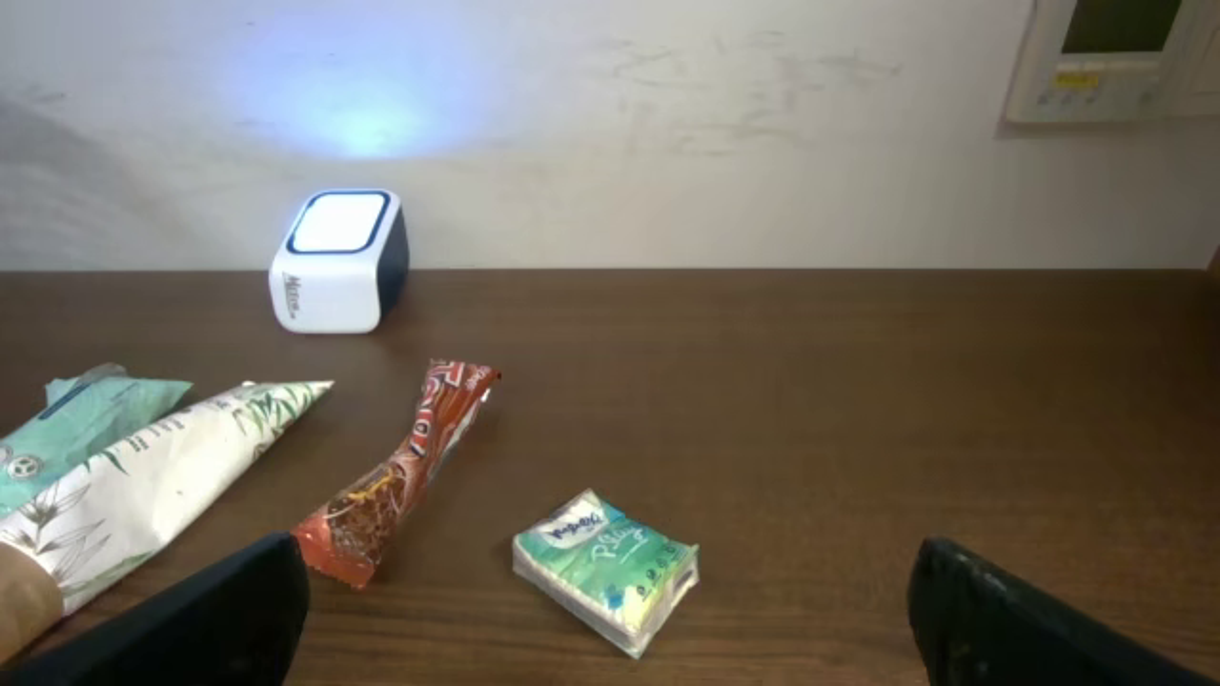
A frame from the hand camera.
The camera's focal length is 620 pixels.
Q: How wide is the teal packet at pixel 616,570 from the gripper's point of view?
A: approximately 4.9 cm
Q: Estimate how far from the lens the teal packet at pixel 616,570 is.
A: approximately 26.9 cm
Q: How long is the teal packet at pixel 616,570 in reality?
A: approximately 6.9 cm
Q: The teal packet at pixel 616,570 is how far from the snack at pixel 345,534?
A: approximately 13.8 cm
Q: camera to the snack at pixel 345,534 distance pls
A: approximately 30.5 cm
